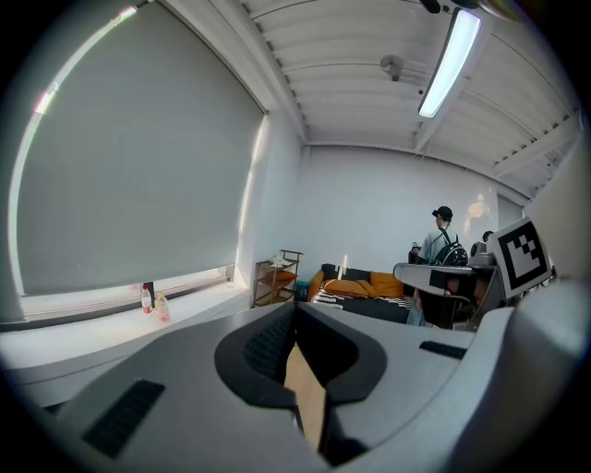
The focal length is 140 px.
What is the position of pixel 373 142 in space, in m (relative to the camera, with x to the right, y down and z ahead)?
(1.414, -1.663, 2.092)

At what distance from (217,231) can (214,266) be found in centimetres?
37.1

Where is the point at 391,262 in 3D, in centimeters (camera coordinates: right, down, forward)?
(170.9, 51.6, 218.0)

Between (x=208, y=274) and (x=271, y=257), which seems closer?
(x=208, y=274)

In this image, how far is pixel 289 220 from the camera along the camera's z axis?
8.314 ft

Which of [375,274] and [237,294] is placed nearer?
[237,294]

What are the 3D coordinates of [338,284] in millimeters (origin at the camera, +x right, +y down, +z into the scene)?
(624, 737, 1938)

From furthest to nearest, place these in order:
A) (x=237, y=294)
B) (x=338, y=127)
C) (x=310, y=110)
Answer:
(x=338, y=127) → (x=310, y=110) → (x=237, y=294)

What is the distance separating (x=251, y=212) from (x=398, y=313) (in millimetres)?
2339

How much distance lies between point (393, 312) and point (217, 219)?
2.446 m

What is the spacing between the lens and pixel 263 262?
5.819 ft

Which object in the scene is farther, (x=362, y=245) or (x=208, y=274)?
(x=362, y=245)

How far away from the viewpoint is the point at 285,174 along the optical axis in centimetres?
208.1

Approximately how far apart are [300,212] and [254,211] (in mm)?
1228

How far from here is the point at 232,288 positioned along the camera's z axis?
1.509 m

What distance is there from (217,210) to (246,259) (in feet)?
2.171

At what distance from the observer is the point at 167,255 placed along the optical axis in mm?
852

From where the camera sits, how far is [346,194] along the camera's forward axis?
243.9cm

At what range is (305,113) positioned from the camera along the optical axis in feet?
6.247

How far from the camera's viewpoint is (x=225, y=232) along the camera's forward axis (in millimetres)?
1433

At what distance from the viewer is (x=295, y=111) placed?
175.2cm

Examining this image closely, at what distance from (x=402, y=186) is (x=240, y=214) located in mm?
2747

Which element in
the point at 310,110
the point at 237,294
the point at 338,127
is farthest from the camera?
the point at 338,127
